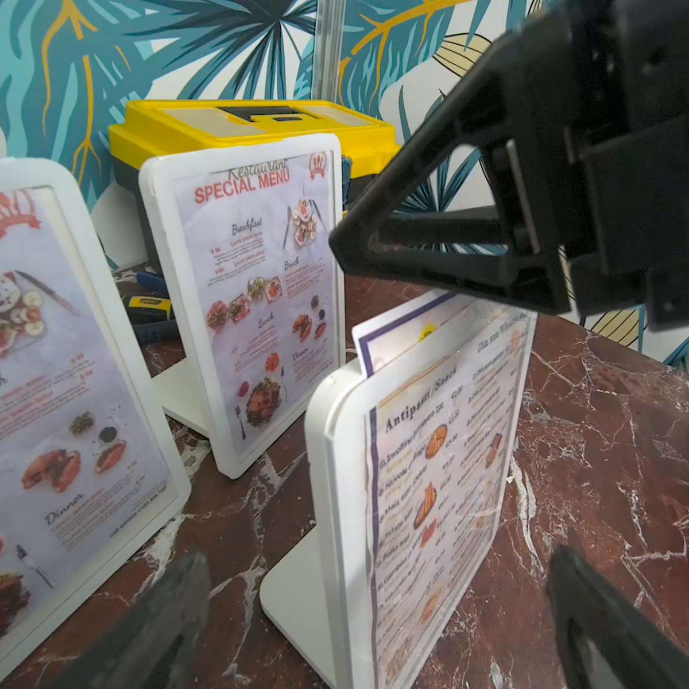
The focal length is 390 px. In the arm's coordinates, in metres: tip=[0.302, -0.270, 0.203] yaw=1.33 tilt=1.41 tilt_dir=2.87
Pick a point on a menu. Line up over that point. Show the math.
Menu: at (424, 328)
Where the gripper would land: (336, 673)
Error right in the picture ≈ 0.011 m
Error up in the picture ≈ 0.058 m
Picture right, in the arm's axes = (cos(yaw), sin(yaw)) = (cos(1.33), sin(1.33)) = (0.238, 0.971)
Picture up, in the arm's axes = (-sin(yaw), cos(yaw)) = (-0.971, 0.238)
Move = error right × picture right + error up × picture up = 0.011 × (0.238, 0.971) + 0.058 × (-0.971, 0.238) = (-0.054, 0.024) m
New position = tip + move = (0.302, -0.270) + (-0.054, 0.024) = (0.248, -0.246) m
Length of the move = √((-0.054)² + 0.024²) = 0.059 m
Lined up to begin with (within 0.02 m)? 0.059 ≥ 0.02, so no
